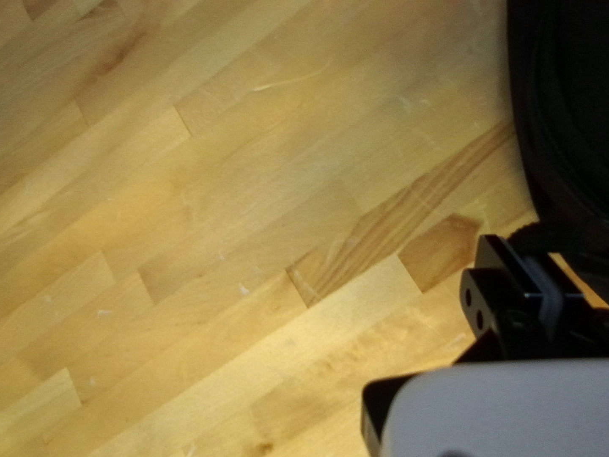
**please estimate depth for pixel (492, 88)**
254 mm

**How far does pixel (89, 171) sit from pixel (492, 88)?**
273 mm

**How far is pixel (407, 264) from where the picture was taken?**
249 mm

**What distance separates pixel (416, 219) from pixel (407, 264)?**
26 mm

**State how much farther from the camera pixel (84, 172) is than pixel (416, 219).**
71 mm

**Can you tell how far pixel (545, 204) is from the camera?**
234 mm

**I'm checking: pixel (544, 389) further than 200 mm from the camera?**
no

